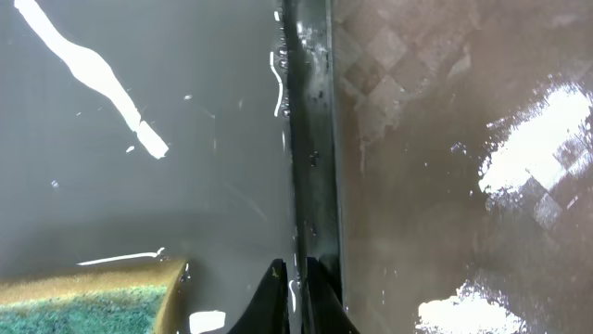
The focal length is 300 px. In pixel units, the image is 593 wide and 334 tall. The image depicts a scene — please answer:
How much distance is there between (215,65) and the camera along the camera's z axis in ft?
0.338

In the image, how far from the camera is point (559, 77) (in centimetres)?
12.3

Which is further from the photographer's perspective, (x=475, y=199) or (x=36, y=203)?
(x=475, y=199)

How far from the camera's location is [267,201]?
0.112 meters

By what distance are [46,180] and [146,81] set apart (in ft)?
0.158

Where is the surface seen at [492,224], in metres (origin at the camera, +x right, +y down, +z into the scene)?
(0.082, 0.024, 0.126)

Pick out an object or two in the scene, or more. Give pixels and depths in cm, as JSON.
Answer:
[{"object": "glossy black tray", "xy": [186, 93], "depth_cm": 10.3}]

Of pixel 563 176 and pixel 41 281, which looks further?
pixel 563 176

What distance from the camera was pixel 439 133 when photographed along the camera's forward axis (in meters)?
0.118

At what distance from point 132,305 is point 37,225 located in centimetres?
4.9

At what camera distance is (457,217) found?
124mm

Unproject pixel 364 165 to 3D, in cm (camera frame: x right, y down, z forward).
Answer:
(2.6, -0.1, 11.6)

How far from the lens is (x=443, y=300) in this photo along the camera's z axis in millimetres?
128

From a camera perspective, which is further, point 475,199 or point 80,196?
point 475,199

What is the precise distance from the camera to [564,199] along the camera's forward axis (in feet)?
0.424

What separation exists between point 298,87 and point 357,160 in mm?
35

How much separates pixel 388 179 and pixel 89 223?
4.36 inches

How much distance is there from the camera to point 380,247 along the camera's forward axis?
0.121m
